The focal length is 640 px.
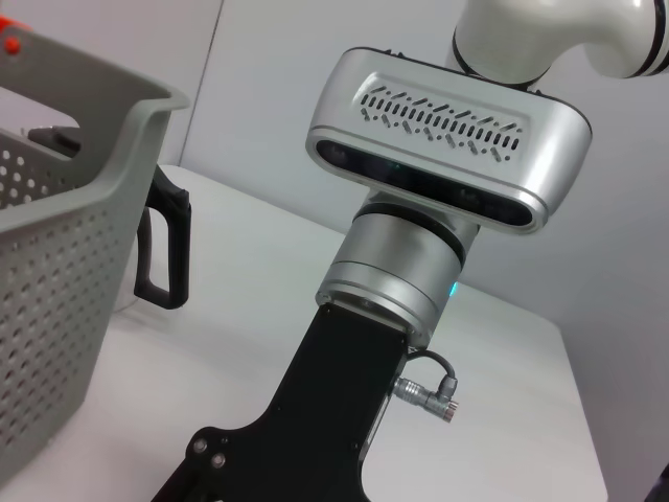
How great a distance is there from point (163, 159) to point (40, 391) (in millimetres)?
655

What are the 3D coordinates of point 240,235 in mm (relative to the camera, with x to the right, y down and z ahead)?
(-102, -23, 748)

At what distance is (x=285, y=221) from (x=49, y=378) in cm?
57.2

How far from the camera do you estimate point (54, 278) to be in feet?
0.885

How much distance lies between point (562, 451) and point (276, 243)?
388 millimetres

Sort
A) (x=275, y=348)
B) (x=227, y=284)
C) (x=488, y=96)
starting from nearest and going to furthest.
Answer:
(x=488, y=96)
(x=275, y=348)
(x=227, y=284)

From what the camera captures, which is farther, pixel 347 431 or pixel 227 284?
pixel 227 284

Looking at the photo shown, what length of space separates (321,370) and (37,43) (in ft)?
0.822

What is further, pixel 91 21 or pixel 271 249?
pixel 271 249

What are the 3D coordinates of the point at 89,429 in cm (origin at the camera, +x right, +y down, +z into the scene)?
(-13.6, 9.9, 36.6)

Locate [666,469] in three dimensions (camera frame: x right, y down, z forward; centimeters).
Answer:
(46.0, 29.1, 87.1)

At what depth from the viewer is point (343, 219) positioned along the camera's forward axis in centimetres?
90.2

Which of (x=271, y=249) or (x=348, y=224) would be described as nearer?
(x=271, y=249)

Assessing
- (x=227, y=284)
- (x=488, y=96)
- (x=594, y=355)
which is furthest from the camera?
(x=594, y=355)

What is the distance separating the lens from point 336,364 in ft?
0.873

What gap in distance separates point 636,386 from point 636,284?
13.8cm

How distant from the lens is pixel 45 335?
281mm

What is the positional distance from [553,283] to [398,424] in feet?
1.459

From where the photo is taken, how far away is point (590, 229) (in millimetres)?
821

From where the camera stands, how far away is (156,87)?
0.340m

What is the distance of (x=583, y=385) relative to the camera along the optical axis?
34.15 inches

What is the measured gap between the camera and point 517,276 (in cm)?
86.0

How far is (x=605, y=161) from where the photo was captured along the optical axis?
0.797 m
